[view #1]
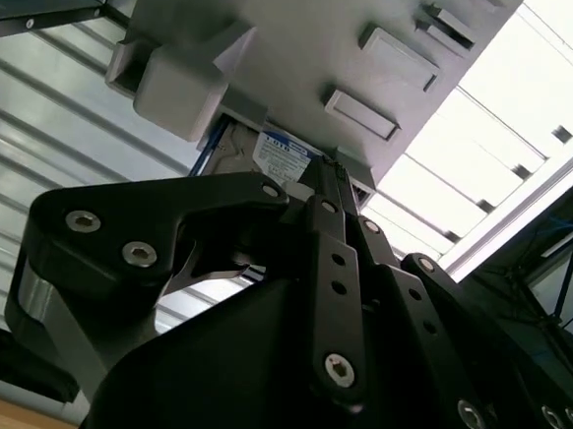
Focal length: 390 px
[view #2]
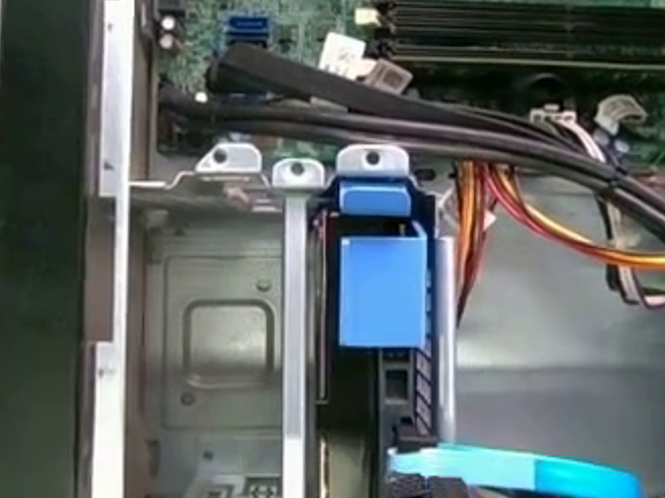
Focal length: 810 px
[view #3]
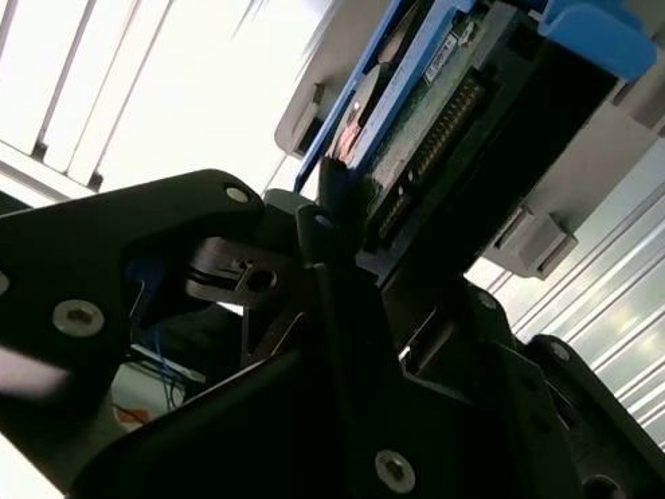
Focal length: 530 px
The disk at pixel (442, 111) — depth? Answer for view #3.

roughly 11.5 cm

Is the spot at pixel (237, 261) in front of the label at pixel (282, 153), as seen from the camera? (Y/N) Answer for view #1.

Y

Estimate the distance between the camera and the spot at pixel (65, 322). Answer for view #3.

roughly 7.0 cm

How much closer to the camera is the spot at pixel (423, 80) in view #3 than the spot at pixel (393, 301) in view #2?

5.3 cm

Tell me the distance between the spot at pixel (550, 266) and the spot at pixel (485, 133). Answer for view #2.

roughly 10.6 cm

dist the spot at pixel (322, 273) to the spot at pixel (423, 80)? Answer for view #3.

roughly 6.9 cm

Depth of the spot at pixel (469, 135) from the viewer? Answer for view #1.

roughly 29.8 cm

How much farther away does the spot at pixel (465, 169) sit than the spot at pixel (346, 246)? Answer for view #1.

roughly 21.2 cm

